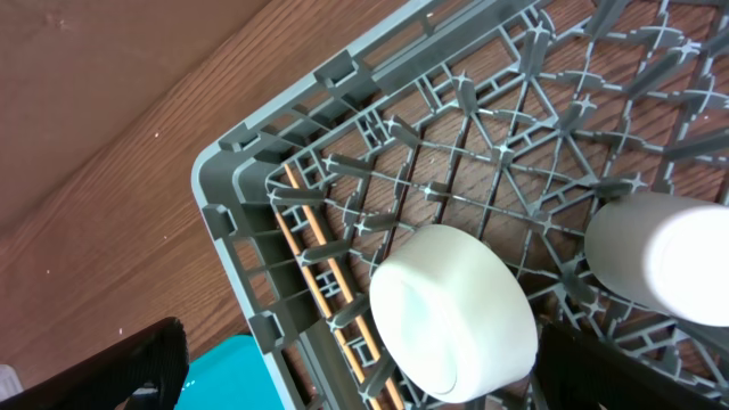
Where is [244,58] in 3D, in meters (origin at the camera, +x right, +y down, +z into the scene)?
(-0.127, -0.158, 0.400)

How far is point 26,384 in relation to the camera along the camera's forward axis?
20.89 inches

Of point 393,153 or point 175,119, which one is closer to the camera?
point 393,153

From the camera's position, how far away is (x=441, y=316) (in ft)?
0.679

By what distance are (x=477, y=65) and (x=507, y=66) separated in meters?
0.024

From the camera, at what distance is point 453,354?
8.23 inches

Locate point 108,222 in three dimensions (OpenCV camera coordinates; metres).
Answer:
(-0.326, 0.025, 0.474)

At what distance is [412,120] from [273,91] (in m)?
0.157

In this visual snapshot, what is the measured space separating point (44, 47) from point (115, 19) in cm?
6.3

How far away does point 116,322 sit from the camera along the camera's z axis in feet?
1.538

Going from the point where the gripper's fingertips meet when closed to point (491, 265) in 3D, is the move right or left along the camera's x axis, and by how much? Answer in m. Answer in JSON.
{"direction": "right", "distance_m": 0.076}

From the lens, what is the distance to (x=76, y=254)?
495 millimetres

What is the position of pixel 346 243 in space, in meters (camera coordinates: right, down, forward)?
(-0.013, 0.036, 0.339)

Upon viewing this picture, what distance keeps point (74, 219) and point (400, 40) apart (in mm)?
494

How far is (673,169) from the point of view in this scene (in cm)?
26.2

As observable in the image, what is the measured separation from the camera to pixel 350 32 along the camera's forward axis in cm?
35.8

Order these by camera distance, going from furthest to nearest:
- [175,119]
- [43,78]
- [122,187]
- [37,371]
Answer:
1. [37,371]
2. [122,187]
3. [175,119]
4. [43,78]

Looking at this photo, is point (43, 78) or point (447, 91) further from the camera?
point (43, 78)

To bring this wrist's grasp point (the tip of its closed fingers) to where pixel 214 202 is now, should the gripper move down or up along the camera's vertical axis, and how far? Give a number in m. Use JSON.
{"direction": "up", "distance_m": 0.036}

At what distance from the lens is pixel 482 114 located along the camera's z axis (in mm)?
305

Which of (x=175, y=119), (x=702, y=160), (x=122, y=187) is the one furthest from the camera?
(x=122, y=187)

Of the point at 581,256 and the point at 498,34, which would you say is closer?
the point at 581,256

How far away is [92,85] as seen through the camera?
381 mm

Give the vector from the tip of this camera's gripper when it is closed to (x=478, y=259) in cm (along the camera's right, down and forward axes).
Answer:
(7.0, -0.2, 12.4)

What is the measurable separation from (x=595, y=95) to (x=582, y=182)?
2.67 inches

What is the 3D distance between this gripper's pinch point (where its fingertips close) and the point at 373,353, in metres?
0.247

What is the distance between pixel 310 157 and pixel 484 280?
0.683 feet
